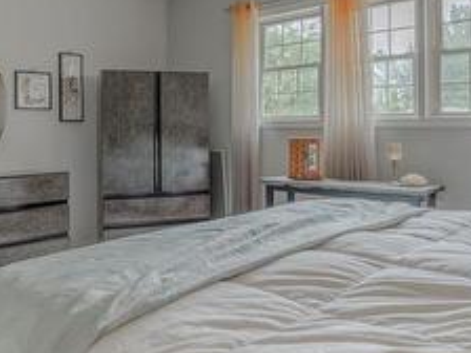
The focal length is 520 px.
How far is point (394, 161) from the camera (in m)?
3.797
